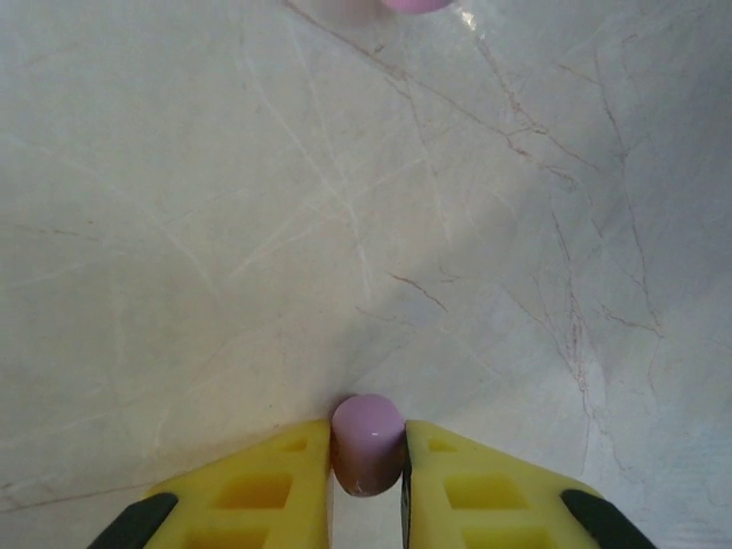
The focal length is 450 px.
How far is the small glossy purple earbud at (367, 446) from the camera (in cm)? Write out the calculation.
Physical span ≈ 1.9 cm
Edges: (367, 394), (367, 495)
Span in pixels = 495 - 394 = 101 px
Distance = focal length × physical span / span in pixels = 450 × 1.9 / 101 = 8.5 cm
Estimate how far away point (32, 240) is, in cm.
5.7
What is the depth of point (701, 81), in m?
0.111
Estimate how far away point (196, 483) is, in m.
0.066
